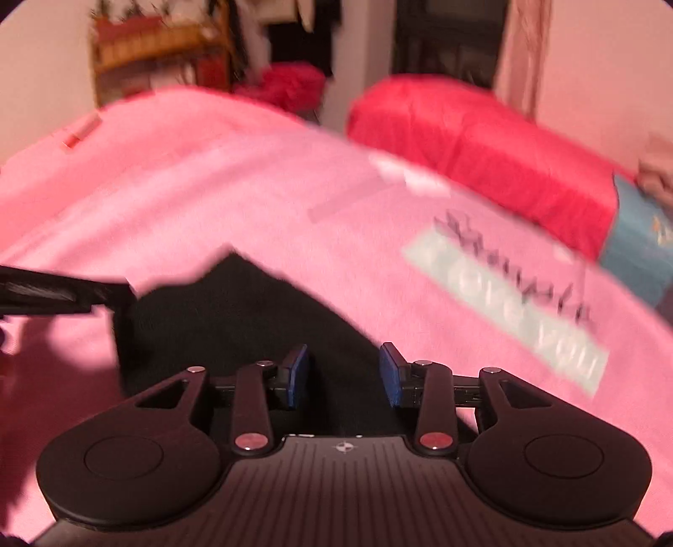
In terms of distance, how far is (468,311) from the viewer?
21.5 centimetres

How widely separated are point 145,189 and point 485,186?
0.69 m

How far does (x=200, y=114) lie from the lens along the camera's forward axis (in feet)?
1.30

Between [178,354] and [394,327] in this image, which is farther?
[394,327]

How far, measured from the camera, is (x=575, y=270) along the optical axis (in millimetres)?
247

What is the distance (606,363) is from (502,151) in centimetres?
60.4

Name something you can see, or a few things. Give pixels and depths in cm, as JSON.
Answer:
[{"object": "pants", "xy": [236, 319], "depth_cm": 19.6}]

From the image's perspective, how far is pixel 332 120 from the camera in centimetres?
186.8

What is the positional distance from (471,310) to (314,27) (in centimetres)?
186.5

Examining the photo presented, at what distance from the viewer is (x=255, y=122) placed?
436mm

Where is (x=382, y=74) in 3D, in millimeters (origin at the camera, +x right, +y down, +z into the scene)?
(230, -1181, 1610)

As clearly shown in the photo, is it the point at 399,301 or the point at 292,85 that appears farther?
the point at 292,85

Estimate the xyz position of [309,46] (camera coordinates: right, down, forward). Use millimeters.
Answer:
(-206, -1344, 1522)

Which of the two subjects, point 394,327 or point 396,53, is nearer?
point 394,327

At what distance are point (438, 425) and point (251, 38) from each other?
2.09 meters

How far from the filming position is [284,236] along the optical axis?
27.0cm

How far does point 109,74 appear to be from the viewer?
962mm

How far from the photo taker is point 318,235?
0.886ft
